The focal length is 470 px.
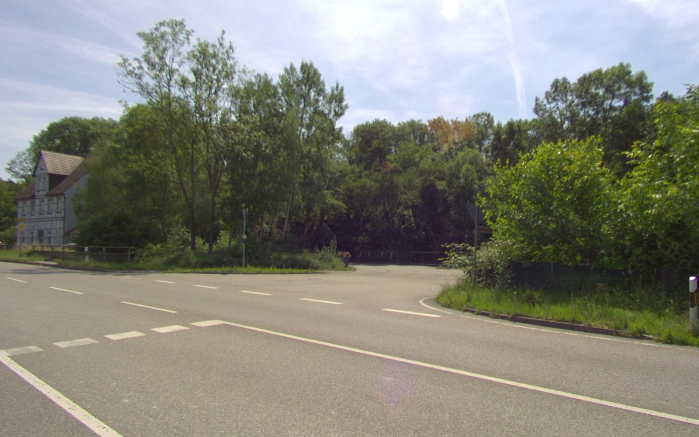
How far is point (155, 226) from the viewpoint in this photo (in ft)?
129

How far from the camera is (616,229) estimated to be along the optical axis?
1109 cm

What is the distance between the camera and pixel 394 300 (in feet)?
44.7

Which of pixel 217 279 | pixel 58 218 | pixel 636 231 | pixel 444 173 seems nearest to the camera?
pixel 636 231

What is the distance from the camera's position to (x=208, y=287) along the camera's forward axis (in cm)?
1681

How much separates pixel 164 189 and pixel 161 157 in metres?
2.55

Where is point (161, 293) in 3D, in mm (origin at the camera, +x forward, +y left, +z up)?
(14395, 5723, -2226)

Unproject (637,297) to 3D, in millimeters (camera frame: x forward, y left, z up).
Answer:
(9909, -6328, -1682)

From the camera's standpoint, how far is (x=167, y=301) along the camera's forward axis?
12.2 m

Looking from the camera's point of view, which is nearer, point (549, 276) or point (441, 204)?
point (549, 276)

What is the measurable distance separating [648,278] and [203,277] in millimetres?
18238

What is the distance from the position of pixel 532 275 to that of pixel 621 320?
410 cm

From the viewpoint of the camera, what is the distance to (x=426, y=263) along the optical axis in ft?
142

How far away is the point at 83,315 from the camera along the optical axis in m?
9.80

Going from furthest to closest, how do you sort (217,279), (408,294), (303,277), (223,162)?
(223,162), (303,277), (217,279), (408,294)

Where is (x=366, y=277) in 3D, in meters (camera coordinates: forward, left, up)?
(26.25, -1.00, -3.27)

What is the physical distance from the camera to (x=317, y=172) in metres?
38.6

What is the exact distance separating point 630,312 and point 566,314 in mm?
1150

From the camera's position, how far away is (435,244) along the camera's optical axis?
42.7m

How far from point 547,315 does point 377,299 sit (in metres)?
5.61

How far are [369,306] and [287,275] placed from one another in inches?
576

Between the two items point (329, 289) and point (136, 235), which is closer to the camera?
point (329, 289)

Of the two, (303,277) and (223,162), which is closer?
(303,277)
